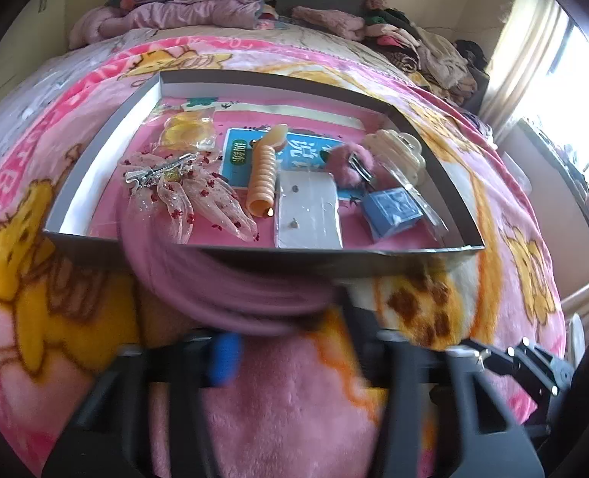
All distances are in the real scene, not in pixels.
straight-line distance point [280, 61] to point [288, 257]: 45.6 centimeters
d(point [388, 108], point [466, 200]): 16.0 centimeters
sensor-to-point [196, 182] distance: 12.2 centimeters
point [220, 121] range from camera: 20.4 centimeters
